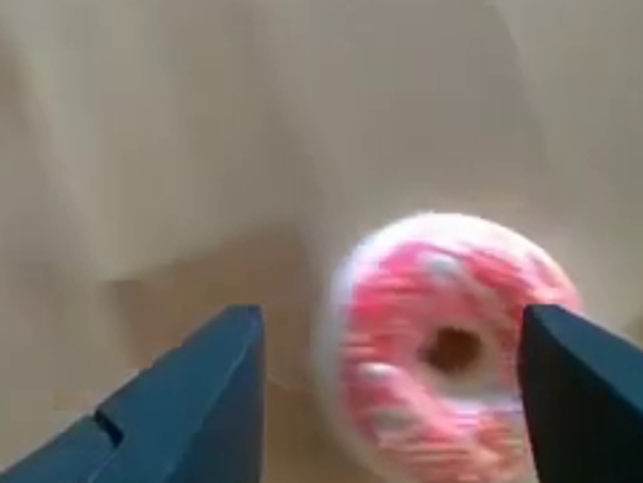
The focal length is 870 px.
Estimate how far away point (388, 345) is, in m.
0.143
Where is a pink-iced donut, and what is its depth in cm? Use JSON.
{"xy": [436, 284], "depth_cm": 14.6}
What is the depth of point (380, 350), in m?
0.143
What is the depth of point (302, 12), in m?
0.165
